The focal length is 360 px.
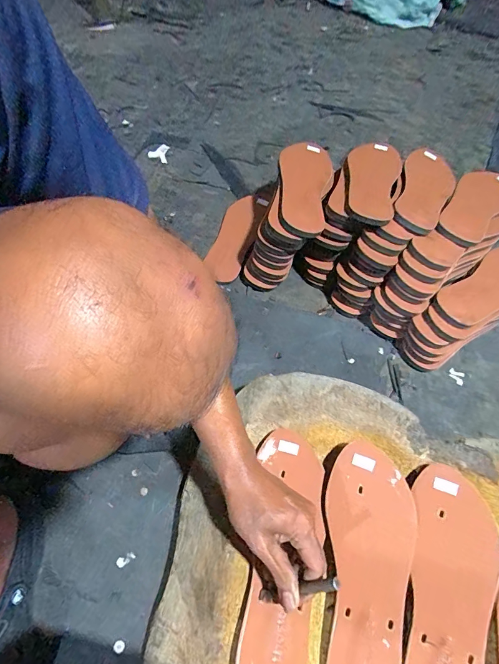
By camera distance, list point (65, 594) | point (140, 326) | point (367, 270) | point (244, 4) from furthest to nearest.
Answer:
point (244, 4) → point (367, 270) → point (65, 594) → point (140, 326)

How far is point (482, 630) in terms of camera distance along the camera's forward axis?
36.1cm

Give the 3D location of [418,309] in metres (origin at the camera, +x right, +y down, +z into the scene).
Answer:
(0.263, -0.035, 0.555)

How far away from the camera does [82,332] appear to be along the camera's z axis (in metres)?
0.122

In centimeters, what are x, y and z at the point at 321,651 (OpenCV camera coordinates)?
(7.5, 33.2, 37.1)

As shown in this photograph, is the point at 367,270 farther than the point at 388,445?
Yes

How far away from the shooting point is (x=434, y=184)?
0.655m

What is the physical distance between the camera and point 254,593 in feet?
1.225

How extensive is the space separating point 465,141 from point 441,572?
3.210 feet

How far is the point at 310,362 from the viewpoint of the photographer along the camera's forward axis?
0.589 m

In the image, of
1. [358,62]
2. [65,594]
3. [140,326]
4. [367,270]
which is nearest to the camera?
[140,326]

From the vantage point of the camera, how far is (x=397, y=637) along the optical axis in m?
0.363

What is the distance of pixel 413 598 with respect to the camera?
0.386 meters

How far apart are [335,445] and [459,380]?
278 mm

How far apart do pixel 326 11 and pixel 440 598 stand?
134.5cm

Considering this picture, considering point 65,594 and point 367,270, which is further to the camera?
point 367,270

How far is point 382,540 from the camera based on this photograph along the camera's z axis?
0.397m

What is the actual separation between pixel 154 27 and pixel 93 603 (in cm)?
129.7

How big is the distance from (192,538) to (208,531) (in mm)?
26

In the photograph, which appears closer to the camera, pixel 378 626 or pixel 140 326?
pixel 140 326

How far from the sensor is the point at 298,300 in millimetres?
650

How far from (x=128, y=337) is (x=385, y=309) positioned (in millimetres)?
530

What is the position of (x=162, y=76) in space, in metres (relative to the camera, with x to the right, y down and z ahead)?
(-0.223, -0.658, 0.924)
